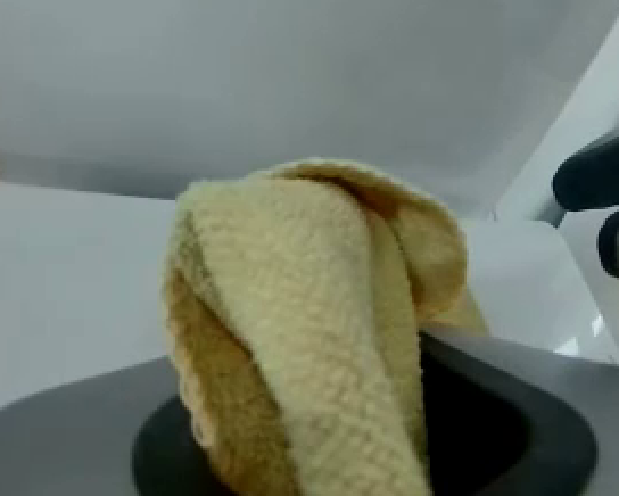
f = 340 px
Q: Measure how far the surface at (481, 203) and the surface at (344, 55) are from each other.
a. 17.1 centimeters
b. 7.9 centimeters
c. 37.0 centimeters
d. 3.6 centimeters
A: a. 17.1 centimeters
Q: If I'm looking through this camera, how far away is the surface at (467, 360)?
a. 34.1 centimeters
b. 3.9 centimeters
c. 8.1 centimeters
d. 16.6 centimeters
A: c. 8.1 centimeters
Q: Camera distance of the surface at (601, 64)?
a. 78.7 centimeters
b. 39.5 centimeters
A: b. 39.5 centimeters
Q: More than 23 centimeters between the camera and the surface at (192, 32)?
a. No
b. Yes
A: a. No
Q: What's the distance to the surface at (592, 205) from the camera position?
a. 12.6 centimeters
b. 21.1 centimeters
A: a. 12.6 centimeters
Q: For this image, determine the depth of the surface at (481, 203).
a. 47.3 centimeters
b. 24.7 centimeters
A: b. 24.7 centimeters
